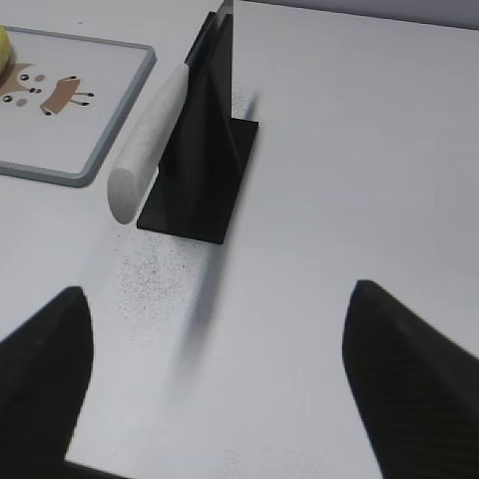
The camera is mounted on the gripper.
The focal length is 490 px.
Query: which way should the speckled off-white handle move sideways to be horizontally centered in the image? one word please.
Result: Right.
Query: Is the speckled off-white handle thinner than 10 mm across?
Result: No.
